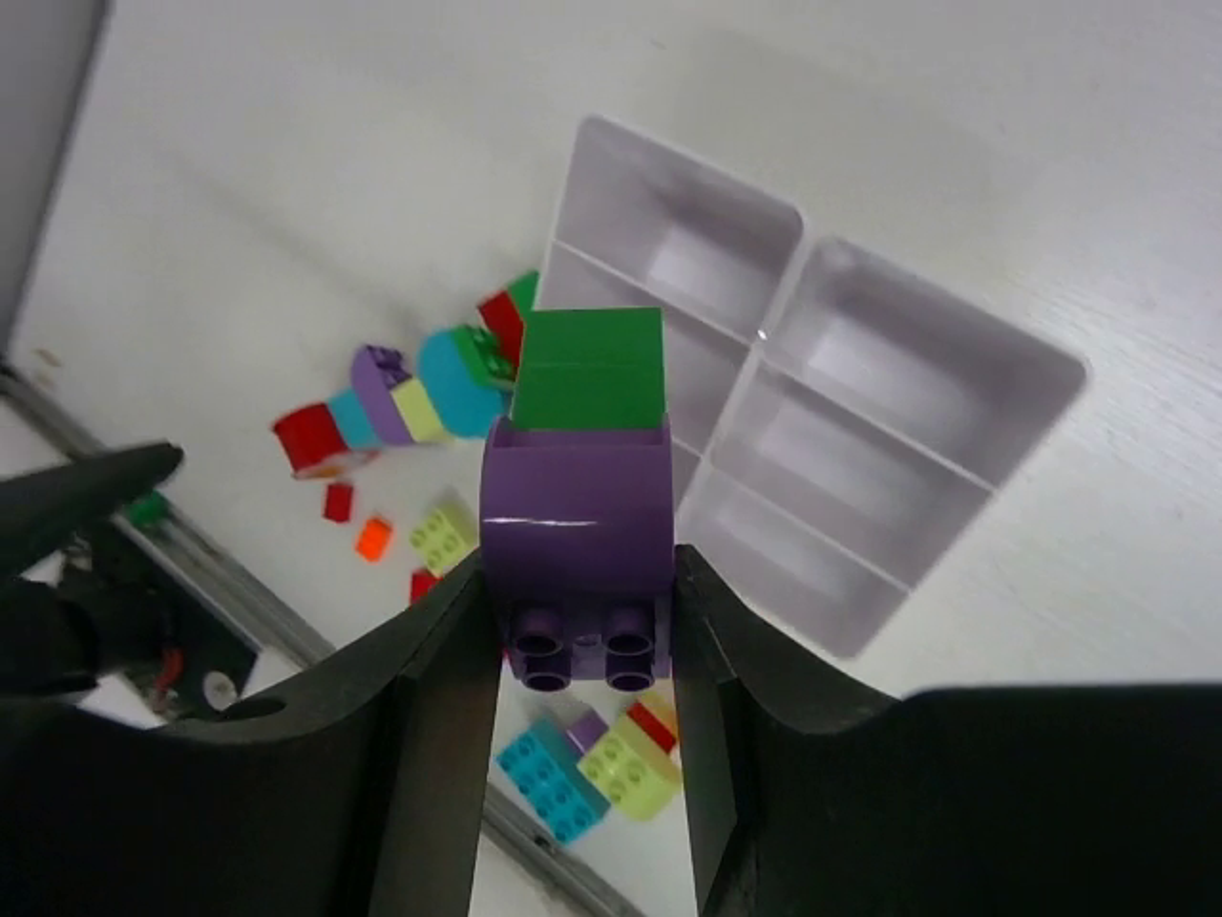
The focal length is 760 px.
Operator: Work out whether the purple-and-green brick at pixel (571, 509) or the white tray at pixel (764, 344) is the more distant one.
A) the purple-and-green brick
B) the white tray
Robot: B
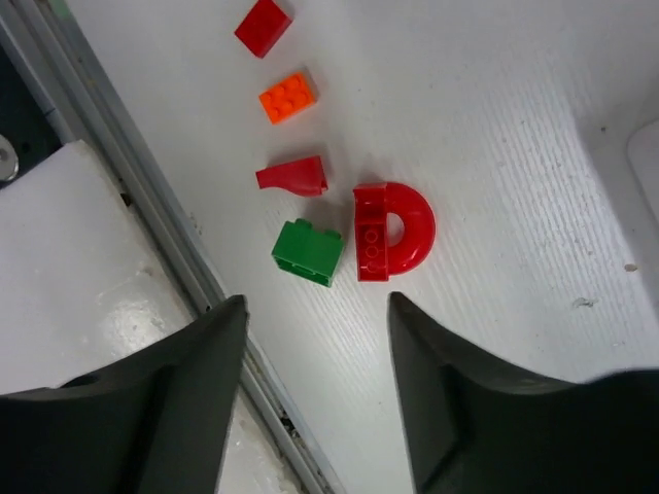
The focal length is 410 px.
Operator: Work out whether the orange brick at pixel (286, 98) or the metal rail at pixel (153, 216) is the more distant one.
A) the orange brick
B) the metal rail
Robot: B
